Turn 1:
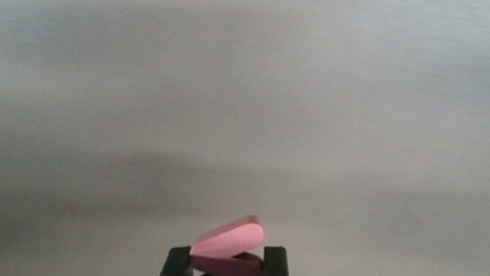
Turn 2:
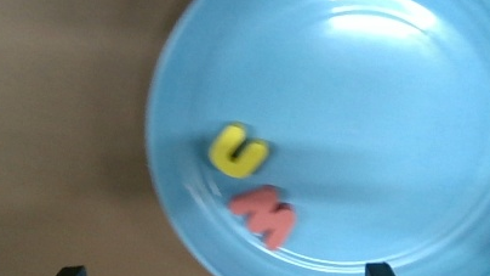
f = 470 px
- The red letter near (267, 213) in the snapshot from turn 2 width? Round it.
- 2 cm.
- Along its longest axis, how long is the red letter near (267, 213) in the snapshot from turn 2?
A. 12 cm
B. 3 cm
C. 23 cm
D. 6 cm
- B
